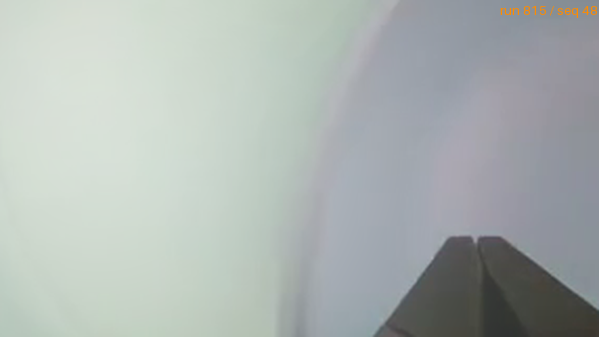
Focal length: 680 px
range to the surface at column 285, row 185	16.1 cm
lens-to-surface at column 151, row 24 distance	15.1 cm
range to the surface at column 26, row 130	15.2 cm
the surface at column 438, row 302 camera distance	8.0 cm
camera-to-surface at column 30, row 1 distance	14.6 cm
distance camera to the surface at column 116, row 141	15.4 cm
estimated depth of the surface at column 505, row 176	16.2 cm
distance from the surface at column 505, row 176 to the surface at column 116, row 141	9.0 cm
